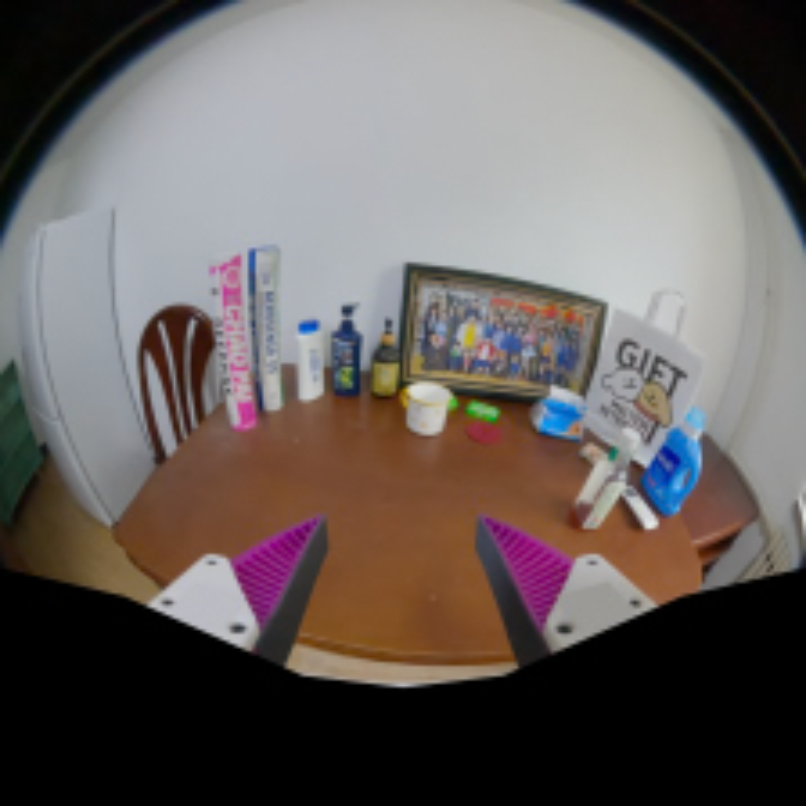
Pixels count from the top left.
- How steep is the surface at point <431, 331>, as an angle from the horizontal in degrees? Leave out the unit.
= 78
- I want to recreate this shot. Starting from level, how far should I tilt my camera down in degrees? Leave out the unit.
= 30
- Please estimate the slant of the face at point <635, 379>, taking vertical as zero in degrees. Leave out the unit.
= 3
